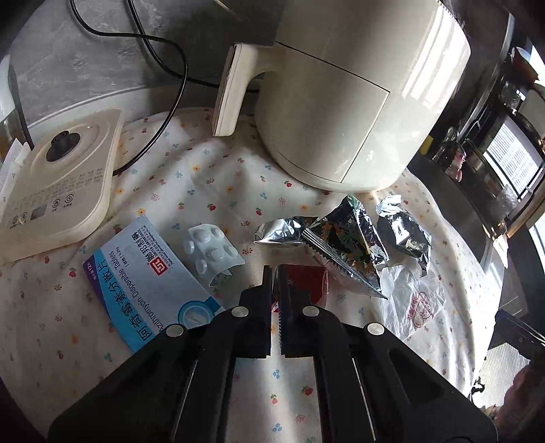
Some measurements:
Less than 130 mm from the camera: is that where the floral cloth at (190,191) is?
No
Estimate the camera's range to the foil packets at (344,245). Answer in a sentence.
In this image, the depth of the foil packets at (344,245) is roughly 144 mm.
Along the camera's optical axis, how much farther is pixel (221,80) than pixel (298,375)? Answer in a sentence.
The offset in depth of pixel (221,80) relative to pixel (298,375) is 67 mm.
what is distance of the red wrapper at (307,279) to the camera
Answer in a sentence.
In camera coordinates, the red wrapper at (307,279) has a depth of 126 mm.
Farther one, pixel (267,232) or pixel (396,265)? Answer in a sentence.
From the camera's viewpoint, the farther of pixel (267,232) and pixel (396,265) is pixel (396,265).
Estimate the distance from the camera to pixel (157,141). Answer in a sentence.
The camera sees pixel (157,141) at a depth of 220 mm.
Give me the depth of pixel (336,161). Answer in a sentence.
Pixel (336,161) lies at roughly 192 mm from the camera.
